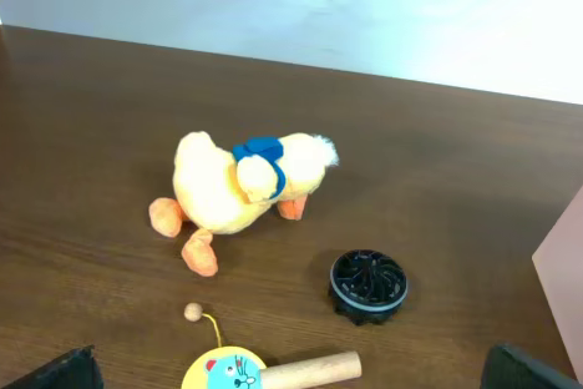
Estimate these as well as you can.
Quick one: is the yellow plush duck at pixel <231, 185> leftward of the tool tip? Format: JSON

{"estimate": true}

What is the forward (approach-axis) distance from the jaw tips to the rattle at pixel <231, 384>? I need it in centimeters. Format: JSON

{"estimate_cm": 9.0}

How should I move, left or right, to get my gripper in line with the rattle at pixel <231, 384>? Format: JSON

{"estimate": "left"}

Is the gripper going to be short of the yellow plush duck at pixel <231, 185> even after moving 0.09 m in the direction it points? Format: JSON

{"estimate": true}

